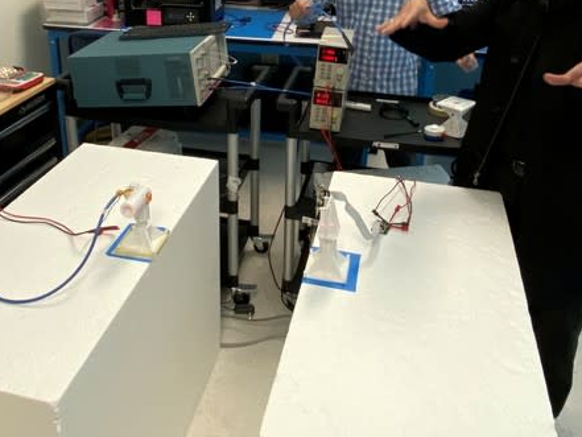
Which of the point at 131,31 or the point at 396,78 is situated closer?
the point at 131,31

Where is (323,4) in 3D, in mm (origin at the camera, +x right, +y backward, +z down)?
(144, -2808, -937)

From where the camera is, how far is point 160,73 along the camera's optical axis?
6.78 feet

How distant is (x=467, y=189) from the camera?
5.86 feet

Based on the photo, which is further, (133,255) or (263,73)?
(263,73)

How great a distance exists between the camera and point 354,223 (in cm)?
161

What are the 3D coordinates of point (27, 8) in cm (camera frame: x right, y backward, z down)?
(-136, -316, -108)

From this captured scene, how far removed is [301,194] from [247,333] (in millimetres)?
551

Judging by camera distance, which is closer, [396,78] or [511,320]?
[511,320]

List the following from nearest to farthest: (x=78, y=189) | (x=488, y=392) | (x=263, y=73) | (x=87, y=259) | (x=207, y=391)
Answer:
(x=488, y=392)
(x=87, y=259)
(x=78, y=189)
(x=207, y=391)
(x=263, y=73)

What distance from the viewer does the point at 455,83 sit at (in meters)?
3.86

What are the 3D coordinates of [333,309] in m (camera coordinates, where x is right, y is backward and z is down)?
(0.08, -1.33, 0.18)

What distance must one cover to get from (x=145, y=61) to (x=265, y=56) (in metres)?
1.87

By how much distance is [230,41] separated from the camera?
2969 millimetres

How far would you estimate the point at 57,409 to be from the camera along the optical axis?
3.55 feet

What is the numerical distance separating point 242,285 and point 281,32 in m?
1.24

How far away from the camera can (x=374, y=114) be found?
227cm

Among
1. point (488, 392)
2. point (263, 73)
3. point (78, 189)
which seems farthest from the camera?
point (263, 73)

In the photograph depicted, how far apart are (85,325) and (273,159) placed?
260cm

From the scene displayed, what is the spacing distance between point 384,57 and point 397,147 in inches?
29.0

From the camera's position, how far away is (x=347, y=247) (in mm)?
1529

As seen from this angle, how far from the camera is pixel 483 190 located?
178 centimetres

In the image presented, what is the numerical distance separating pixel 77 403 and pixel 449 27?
1317 millimetres
